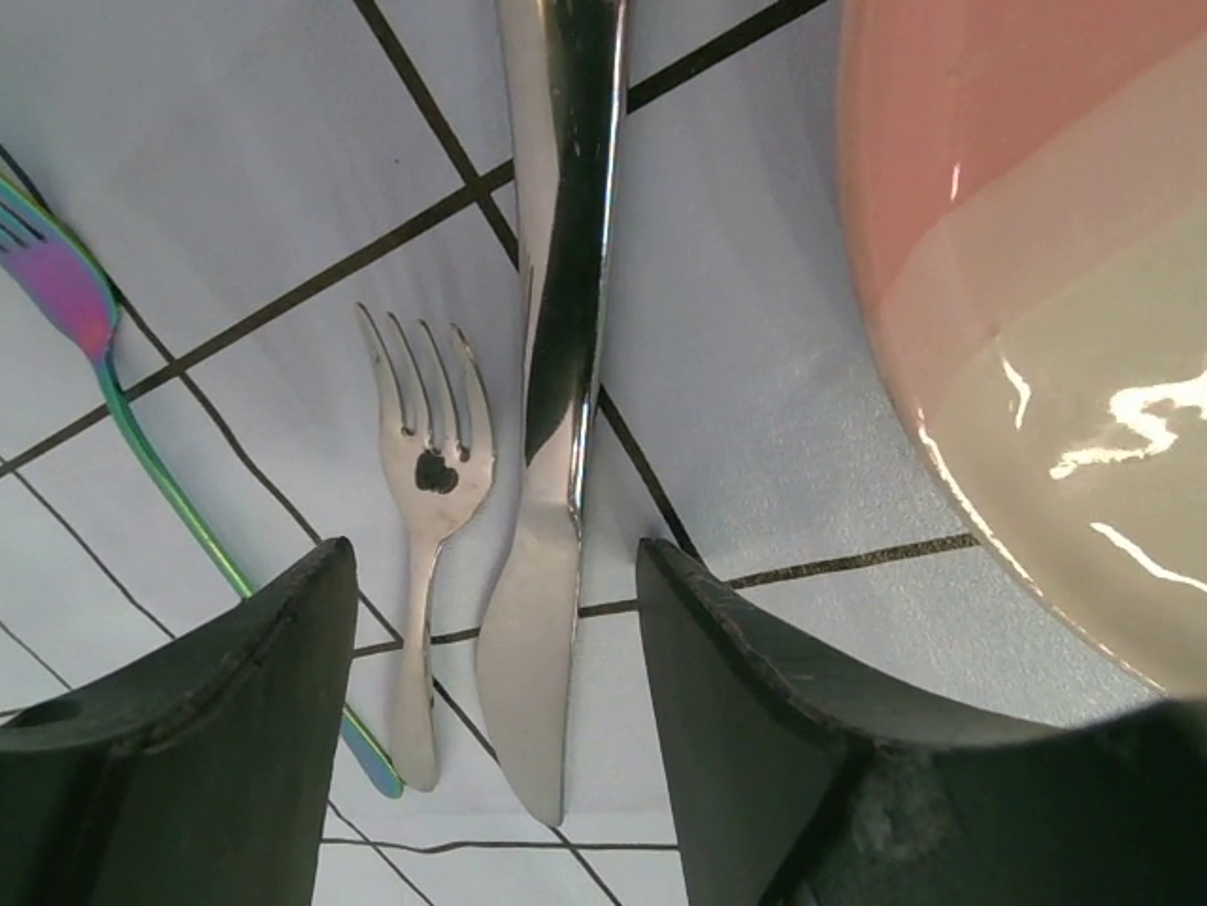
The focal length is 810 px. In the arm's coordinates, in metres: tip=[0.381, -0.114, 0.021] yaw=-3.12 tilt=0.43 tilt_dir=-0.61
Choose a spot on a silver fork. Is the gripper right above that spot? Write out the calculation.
Silver fork: at (438, 467)
Spot straight below the gripper: (515, 518)
Gap right in the image: about -0.016 m
Gap up in the image: about 0.009 m
Image right, in the arm's axes = (cos(yaw), sin(yaw)) = (cos(-3.12), sin(-3.12)) = (-1.000, -0.022)
Image up, in the arm's axes = (-sin(yaw), cos(yaw)) = (0.022, -1.000)
Move = gap right * image right + gap up * image up = -0.016 * (-1.000, -0.022) + 0.009 * (0.022, -1.000) = (0.016, -0.009) m
Goal = tip + move = (0.381, -0.114) + (0.016, -0.009) = (0.397, -0.123) m
Distance to move = sqrt(0.016^2 + (-0.009)^2) = 0.018 m
Lined up (within 0.02 m)? 0.018 < 0.02, so yes
